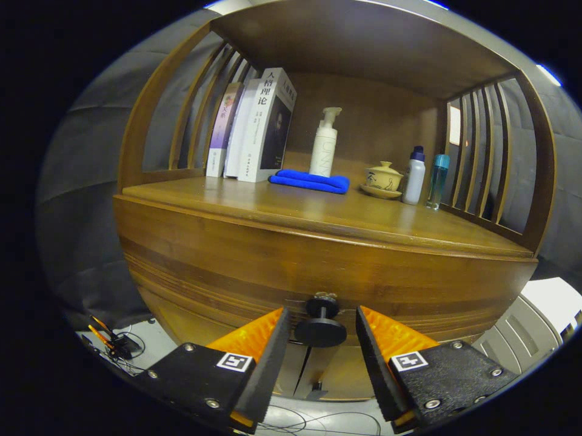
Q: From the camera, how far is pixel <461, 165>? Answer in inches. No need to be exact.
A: About 11 inches
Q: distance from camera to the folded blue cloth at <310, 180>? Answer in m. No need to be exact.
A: About 0.33 metres
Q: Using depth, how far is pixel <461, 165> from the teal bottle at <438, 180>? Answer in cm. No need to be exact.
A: About 7 centimetres
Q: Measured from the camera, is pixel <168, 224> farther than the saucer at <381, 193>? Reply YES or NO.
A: NO
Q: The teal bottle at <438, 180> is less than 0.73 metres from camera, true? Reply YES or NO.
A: YES
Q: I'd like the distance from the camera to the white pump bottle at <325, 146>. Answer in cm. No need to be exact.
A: About 35 centimetres
